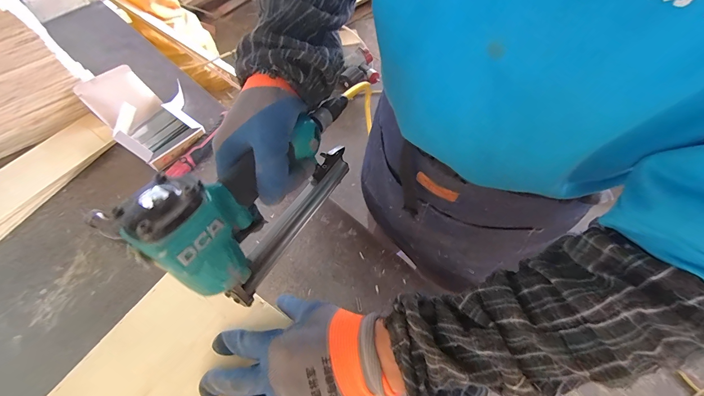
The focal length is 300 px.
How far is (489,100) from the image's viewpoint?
0.237 metres

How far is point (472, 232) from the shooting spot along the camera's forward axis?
471 mm

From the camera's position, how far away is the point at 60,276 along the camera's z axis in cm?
49.9

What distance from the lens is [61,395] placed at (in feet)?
1.014

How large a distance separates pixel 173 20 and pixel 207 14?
0.814 metres

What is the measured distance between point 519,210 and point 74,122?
86.9cm

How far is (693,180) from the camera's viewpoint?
172 mm

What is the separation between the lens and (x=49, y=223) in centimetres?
54.3

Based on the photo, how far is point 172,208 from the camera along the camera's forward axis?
0.204 metres

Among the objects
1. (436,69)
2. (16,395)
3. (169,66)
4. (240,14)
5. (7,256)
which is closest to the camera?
(436,69)

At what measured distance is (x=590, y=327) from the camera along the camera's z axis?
208 millimetres

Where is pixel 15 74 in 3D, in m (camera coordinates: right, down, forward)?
(-0.626, -0.229, 0.560)

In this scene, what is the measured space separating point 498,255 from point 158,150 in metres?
0.648

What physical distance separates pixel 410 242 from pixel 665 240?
45.5 cm

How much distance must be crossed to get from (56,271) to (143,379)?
34.3 cm

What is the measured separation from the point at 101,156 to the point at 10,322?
31.4 centimetres

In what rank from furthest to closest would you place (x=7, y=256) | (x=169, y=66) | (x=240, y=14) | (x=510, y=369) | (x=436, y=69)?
(x=240, y=14) → (x=169, y=66) → (x=7, y=256) → (x=436, y=69) → (x=510, y=369)

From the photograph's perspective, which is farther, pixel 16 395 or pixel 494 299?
pixel 16 395

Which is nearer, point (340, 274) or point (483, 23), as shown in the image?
point (483, 23)

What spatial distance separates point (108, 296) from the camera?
479mm

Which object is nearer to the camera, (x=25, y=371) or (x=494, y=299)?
(x=494, y=299)

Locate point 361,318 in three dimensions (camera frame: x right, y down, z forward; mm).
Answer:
(9, 122, 305)

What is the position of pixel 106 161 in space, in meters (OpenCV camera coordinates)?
(-0.495, -0.073, 0.607)
